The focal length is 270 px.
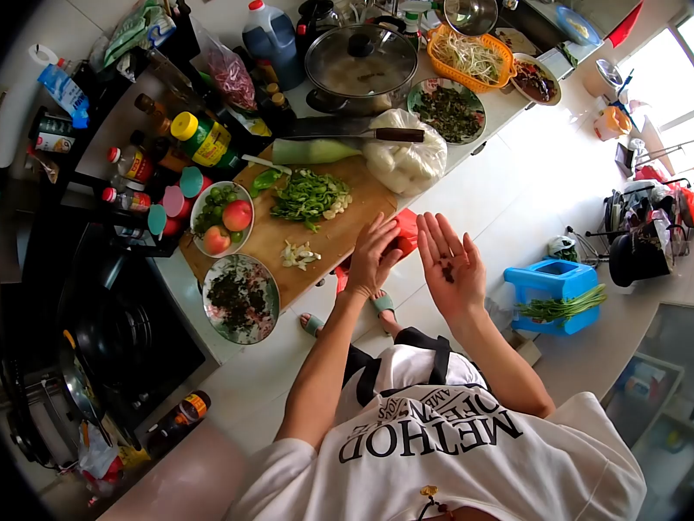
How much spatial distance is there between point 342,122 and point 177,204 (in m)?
0.46

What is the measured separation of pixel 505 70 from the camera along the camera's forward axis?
0.50m

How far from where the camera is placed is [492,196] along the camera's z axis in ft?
4.68

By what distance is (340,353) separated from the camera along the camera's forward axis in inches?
16.59

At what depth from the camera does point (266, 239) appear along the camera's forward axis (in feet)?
1.91

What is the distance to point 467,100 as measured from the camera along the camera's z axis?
553 millimetres

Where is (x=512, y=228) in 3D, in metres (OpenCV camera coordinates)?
(1.006, -0.189, 1.387)

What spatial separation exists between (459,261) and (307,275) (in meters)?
0.34

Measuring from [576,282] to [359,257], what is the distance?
111.4 cm

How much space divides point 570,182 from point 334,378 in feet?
6.61

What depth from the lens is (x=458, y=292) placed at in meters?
0.34

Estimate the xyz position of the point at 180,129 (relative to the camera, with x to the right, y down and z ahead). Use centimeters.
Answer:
(-31.8, -24.1, 38.5)

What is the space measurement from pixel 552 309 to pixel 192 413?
2.08 m

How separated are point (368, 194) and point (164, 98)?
543 millimetres

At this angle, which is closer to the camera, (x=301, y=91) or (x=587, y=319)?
(x=301, y=91)

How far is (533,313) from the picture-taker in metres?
0.97

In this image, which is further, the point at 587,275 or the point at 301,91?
the point at 587,275

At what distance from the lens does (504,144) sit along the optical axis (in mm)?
1437

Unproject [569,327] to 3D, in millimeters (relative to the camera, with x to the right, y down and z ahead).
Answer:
(1020, 325, 882)

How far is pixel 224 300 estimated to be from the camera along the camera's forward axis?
0.57m
